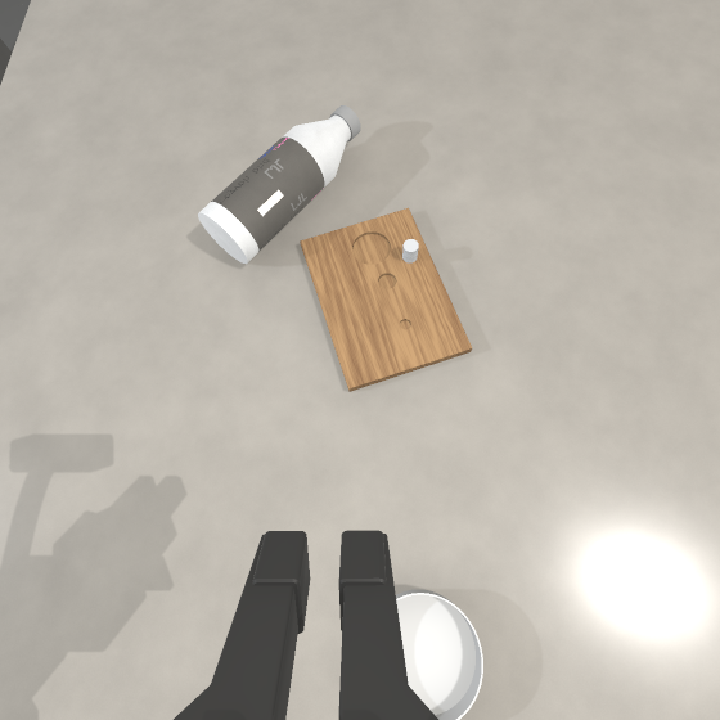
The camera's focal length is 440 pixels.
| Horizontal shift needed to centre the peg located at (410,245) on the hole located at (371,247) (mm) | 37 mm |
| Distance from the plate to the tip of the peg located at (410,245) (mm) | 18 mm |
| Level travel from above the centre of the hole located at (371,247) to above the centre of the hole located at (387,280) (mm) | 38 mm |
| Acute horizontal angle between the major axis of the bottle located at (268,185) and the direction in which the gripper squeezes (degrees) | 50° |
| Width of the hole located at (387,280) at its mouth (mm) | 17 mm |
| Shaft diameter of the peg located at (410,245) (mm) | 14 mm |
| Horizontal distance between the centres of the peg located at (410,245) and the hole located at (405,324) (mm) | 68 mm |
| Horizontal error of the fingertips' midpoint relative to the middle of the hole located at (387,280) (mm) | 213 mm |
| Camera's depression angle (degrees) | 70° |
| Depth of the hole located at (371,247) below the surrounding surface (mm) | 4 mm |
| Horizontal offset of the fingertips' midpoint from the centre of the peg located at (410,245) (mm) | 241 mm |
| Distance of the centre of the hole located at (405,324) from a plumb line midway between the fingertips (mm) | 173 mm |
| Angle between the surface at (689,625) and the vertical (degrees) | 90° |
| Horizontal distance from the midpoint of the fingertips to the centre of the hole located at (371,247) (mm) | 248 mm |
